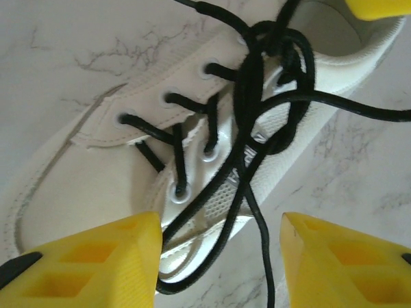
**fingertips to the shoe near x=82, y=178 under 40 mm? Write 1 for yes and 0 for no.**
0

